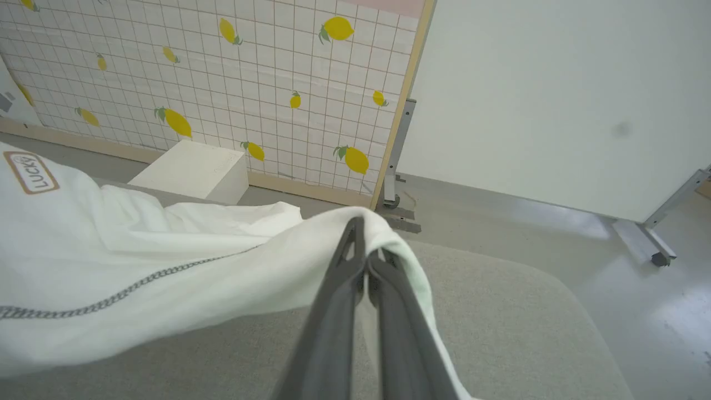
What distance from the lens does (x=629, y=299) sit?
89.3cm

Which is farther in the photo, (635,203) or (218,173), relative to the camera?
(635,203)

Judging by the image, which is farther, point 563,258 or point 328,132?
point 563,258

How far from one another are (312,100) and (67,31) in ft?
2.434

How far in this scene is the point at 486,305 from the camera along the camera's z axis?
36.5 cm

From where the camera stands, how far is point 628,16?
697 mm

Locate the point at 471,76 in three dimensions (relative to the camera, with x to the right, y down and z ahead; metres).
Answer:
(0.370, -0.386, 0.855)

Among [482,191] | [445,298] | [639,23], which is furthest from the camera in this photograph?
[482,191]

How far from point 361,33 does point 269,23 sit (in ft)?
0.765

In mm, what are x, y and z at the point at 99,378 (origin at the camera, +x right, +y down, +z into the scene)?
(-226, 159, 227)

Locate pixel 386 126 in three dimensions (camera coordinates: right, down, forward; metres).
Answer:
(0.094, -0.212, 0.803)

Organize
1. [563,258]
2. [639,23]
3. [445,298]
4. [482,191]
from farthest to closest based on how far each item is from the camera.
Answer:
[482,191] > [563,258] > [639,23] > [445,298]

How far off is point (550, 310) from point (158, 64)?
1088 millimetres

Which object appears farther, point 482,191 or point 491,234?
point 482,191

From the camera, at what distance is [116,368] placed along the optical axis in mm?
236

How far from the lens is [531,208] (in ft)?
3.975

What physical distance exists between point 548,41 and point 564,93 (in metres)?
0.177

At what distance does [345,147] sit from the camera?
86.5 centimetres

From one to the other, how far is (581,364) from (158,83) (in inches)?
45.29

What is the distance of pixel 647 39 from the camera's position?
722 mm

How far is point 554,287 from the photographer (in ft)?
1.422

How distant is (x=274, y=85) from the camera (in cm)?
77.1

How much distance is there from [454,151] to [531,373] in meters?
0.827
